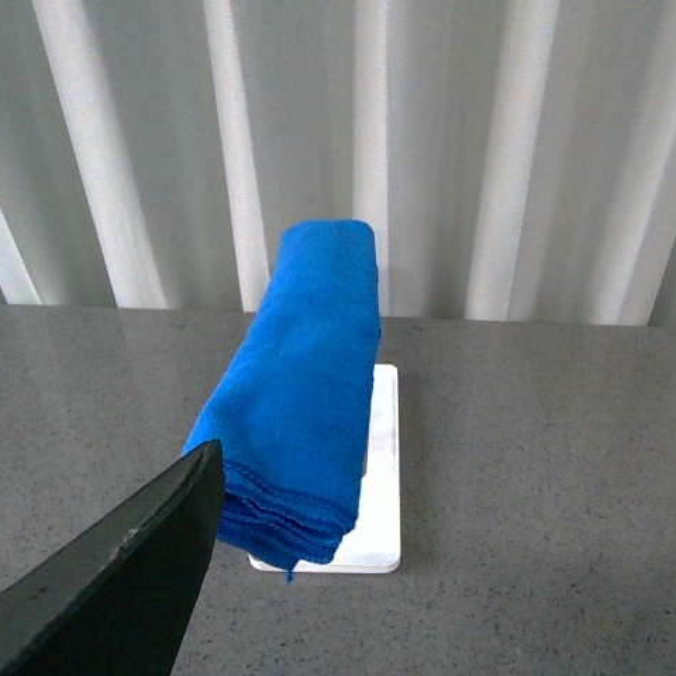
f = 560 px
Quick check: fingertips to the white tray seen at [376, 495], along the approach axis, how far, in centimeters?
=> 26
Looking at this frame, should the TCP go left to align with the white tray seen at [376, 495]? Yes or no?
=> Yes
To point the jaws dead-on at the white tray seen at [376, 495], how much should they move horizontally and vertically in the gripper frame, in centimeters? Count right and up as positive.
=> (-2, -26)
